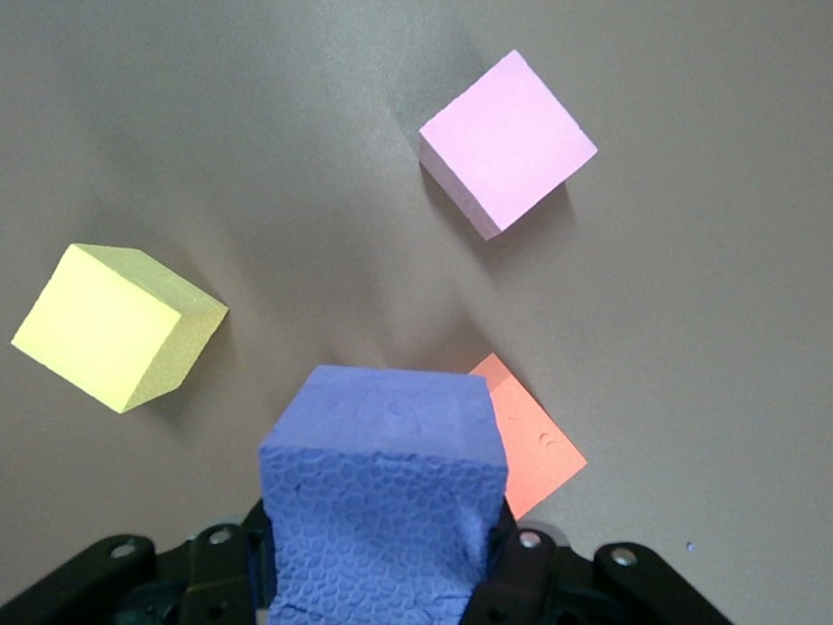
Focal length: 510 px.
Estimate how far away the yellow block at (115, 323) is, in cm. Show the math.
Actual size ~ 8.5 cm
Endpoints: (48, 280), (189, 370)
Size in pixels = sqrt((189 - 48)**2 + (370 - 280)**2) = 167 px
Depth = focal length * actual size / size in pixels = 510 * 8.5 / 167 = 26.0 cm
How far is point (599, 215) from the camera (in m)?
0.30
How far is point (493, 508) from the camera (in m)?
0.12
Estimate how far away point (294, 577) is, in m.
0.12
